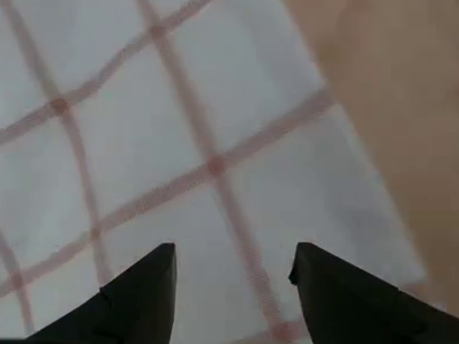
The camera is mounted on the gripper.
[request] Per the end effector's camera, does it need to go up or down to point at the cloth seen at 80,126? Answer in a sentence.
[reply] For pointing at the cloth seen at 80,126, the required shift in the wrist image is up.
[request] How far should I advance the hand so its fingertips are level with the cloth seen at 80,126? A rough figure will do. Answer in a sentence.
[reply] Ignoring sideways offset, the cloth seen at 80,126 is ahead of the fingertips along the tool axis by 8 centimetres.
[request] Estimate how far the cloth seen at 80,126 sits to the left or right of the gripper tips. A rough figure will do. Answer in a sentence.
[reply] With respect to the gripper tips, the lateral displacement of the cloth seen at 80,126 is 7 centimetres to the left.
